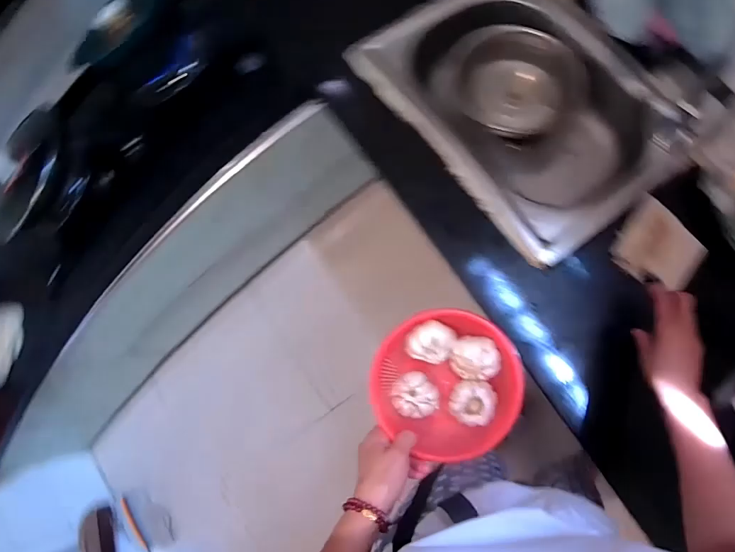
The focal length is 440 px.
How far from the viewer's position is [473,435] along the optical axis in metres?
0.496

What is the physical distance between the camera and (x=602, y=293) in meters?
0.590

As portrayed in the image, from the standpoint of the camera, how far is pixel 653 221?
56.3cm

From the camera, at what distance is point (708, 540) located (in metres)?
0.268

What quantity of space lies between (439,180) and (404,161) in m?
0.069

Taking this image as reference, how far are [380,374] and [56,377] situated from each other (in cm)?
99.2

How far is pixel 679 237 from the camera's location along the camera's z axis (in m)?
0.542

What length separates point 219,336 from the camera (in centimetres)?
157.6

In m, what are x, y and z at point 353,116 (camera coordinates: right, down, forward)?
(-0.033, -0.280, 0.733)

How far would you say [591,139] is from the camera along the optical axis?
0.739m

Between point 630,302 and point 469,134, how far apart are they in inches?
16.29

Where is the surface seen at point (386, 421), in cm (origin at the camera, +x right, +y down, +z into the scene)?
(2.0, 17.0, 49.3)

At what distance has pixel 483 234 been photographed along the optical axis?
2.121ft

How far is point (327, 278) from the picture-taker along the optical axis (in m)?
1.499

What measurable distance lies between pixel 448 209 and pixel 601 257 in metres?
0.249

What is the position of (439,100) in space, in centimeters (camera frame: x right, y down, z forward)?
(12.7, -34.3, 78.9)
